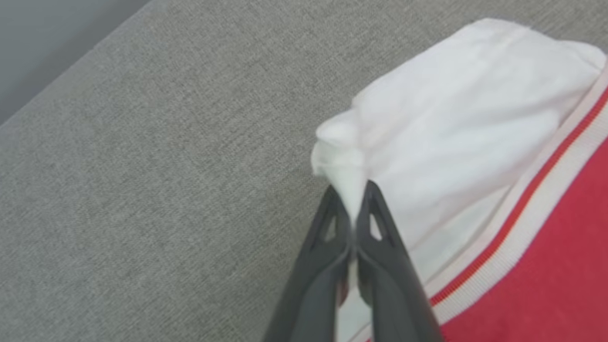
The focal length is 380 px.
(1) State how much farther from the camera point [92, 180] is than point [605, 320].
Solution: Roughly 4.4 centimetres.
(2) State how much farther from the camera point [19, 147] is than point [251, 168].
Solution: Roughly 2.9 centimetres.
(3) Looking at this photo, what's the depth of point [57, 239]?
Solution: Roughly 16.0 centimetres.
